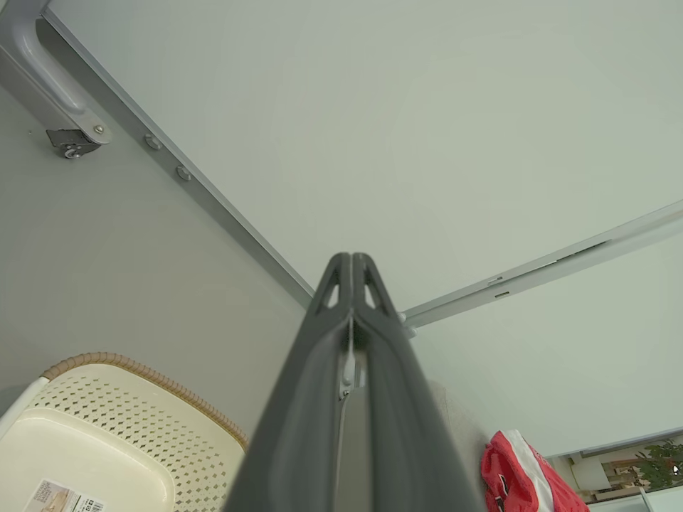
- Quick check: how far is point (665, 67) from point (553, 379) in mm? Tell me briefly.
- About 838 mm.
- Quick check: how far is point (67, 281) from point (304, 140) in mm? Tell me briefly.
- About 429 mm.
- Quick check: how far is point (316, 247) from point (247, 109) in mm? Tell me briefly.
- About 320 mm.
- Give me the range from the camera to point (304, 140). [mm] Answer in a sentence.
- Its depth is about 630 mm.
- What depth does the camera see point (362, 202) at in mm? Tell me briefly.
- Depth: 704 mm.
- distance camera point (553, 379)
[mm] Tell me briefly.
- About 1019 mm from the camera.
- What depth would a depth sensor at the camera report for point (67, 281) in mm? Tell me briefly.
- Around 471 mm.
